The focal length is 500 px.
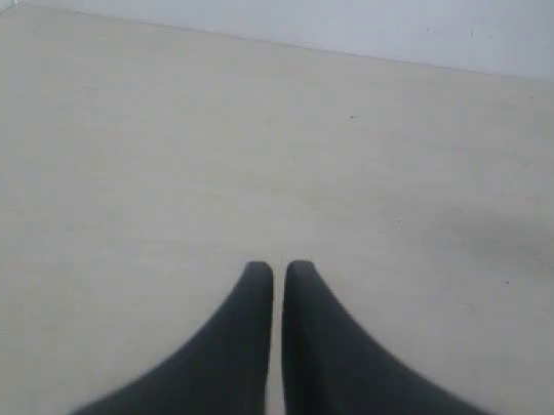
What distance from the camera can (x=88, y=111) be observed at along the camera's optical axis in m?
0.495

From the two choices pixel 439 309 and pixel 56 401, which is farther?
pixel 439 309

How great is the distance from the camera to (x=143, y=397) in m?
0.062

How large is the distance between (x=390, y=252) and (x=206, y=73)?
327 millimetres

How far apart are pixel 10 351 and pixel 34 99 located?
0.298 m

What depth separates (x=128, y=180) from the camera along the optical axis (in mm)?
416

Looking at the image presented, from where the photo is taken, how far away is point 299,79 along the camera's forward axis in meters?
0.591

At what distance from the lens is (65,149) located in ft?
1.454

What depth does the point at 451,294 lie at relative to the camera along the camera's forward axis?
1.138 feet

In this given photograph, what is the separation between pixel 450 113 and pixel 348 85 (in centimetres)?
12.1

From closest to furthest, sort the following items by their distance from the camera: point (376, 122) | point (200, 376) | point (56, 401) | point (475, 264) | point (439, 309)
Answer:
1. point (200, 376)
2. point (56, 401)
3. point (439, 309)
4. point (475, 264)
5. point (376, 122)

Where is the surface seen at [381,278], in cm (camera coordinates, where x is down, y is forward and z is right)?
(4.9, 35.4, 7.3)

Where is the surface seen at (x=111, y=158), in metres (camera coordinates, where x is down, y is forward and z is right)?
(-0.043, 0.438, -0.143)

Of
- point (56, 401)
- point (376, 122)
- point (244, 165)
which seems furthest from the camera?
point (376, 122)

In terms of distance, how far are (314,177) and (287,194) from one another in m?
0.035

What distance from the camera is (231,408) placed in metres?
0.058

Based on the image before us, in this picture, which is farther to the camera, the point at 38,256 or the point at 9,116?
the point at 9,116

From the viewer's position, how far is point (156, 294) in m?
0.328

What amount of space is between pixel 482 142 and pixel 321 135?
0.165 metres

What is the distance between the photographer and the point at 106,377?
0.927ft

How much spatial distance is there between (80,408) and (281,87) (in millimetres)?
400

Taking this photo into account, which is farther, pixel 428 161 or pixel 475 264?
pixel 428 161

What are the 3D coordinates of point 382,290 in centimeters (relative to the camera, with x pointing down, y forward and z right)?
(5.6, 34.4, 7.1)
